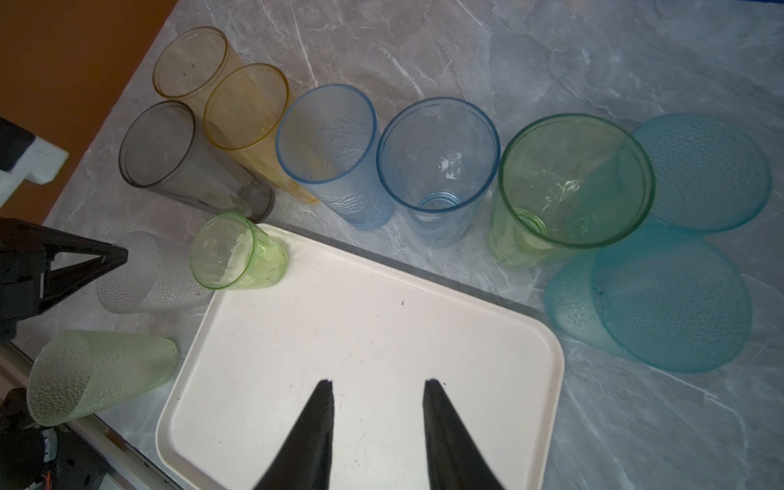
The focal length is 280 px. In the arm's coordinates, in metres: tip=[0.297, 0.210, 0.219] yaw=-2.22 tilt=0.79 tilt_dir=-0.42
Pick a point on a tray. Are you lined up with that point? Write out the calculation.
Tray: at (360, 323)
Where the gripper would land if lowered vertically: (424, 349)
Offset right in the picture ≈ -0.069 m
Offset up in the picture ≈ 0.025 m
Picture right, in the arm's axes = (cos(yaw), sin(yaw)) = (cos(-2.22), sin(-2.22)) = (-0.605, -0.797)
Picture up, in the arm's axes = (-sin(yaw), cos(yaw)) = (0.797, -0.605)
Move = offset right × picture right + offset up × picture up = -0.069 × (-0.605, -0.797) + 0.025 × (0.797, -0.605) = (0.062, 0.040) m
Goal = tip + move = (0.297, 0.210) + (0.062, 0.040) = (0.359, 0.250) m
Distance to move = √(0.062² + 0.040²) = 0.074 m
Lined up (within 0.02 m)? 0.074 ≥ 0.02, so no
